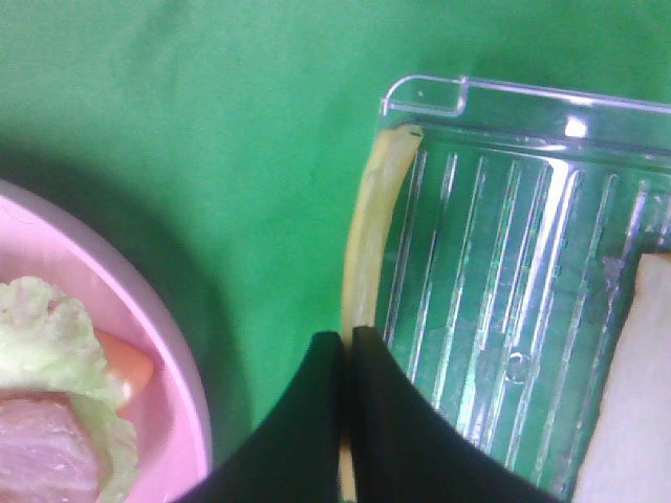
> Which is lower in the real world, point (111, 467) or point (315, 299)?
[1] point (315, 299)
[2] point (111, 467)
1
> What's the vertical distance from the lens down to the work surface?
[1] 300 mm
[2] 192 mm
2
